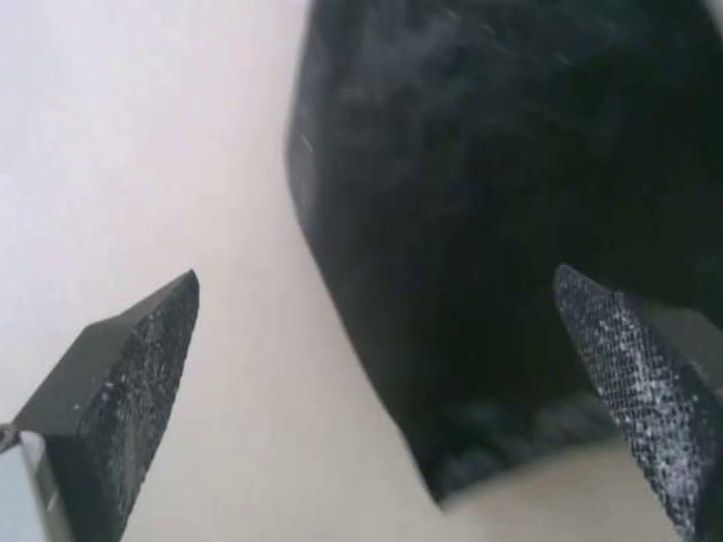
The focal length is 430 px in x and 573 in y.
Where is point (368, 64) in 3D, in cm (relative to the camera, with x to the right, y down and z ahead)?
(0.5, -10.9, 29.9)

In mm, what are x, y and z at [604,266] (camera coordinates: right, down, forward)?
(158, -2, 285)

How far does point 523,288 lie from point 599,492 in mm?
208

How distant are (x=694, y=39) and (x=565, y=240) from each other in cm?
10.4

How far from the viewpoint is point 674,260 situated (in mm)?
268

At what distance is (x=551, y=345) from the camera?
1.016 feet

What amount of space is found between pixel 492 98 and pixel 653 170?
98 millimetres

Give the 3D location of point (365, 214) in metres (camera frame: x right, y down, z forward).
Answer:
(0.003, -0.033, 0.334)

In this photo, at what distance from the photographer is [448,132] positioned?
29.0 centimetres

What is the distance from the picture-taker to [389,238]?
0.332 metres

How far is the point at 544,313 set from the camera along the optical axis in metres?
0.306

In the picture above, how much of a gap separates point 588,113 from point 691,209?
72mm

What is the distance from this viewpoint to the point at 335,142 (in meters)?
0.327

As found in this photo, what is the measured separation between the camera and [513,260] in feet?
0.992

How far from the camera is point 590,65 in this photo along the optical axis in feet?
0.826

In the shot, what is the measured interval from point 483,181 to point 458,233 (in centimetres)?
3.4

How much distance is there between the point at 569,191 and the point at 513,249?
1.76 inches

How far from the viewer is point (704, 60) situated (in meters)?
0.238
